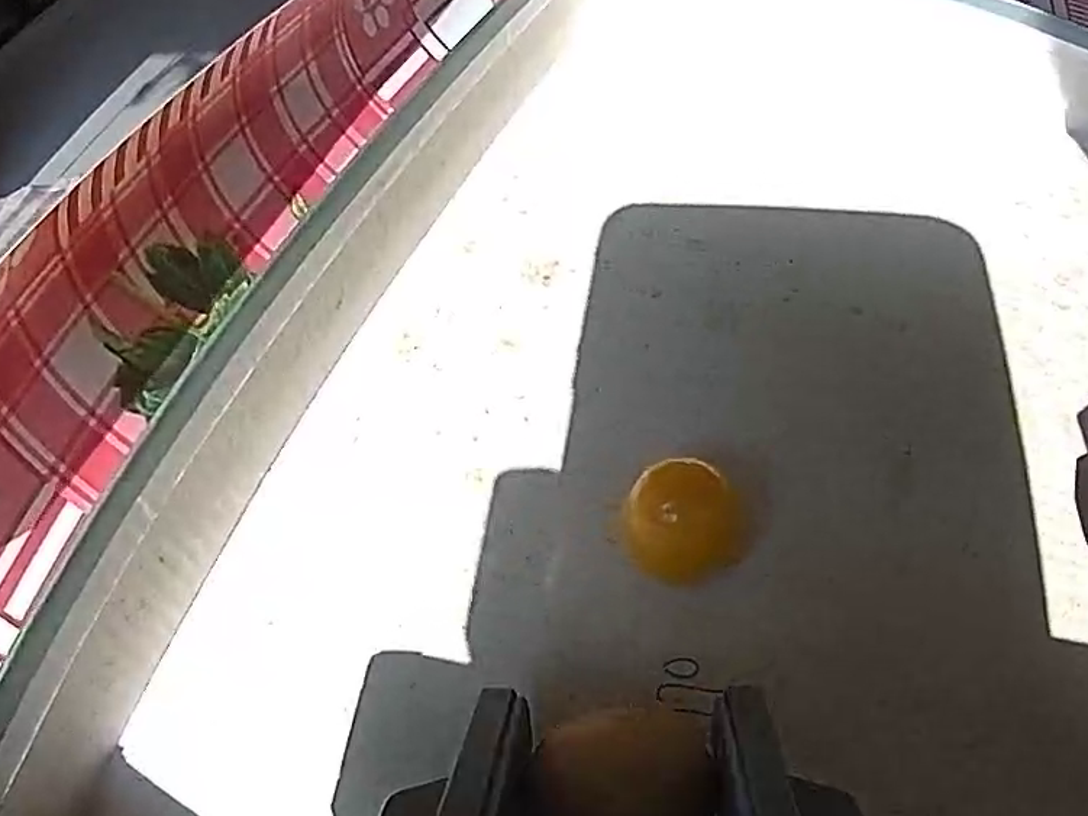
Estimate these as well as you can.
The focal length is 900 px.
Prompt: In image coordinates, must the white tray seen at (883, 242) move up or down to reach the orange fruit seen at (681, 510)?
Response: down

Prompt: What horizontal direction, left or right, takes the orange fruit seen at (681, 510) to the white tray seen at (883, 242) in this picture?
Response: right

Prompt: is the orange fruit seen at (681, 510) narrow enough for a gripper opening of 5 centimeters?
Response: Yes

